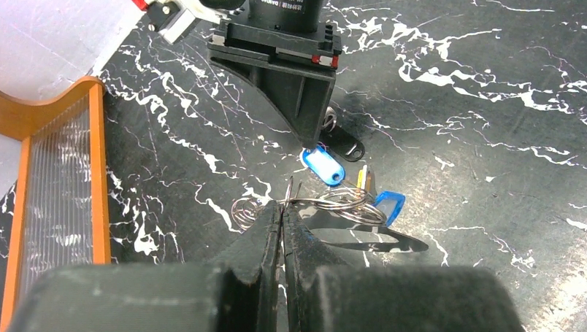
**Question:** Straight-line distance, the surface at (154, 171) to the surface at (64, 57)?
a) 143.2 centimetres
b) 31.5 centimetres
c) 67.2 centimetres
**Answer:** b) 31.5 centimetres

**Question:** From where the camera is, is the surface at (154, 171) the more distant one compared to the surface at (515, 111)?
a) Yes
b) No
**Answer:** a) Yes

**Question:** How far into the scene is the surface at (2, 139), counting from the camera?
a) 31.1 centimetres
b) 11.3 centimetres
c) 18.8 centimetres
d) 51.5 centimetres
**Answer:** d) 51.5 centimetres

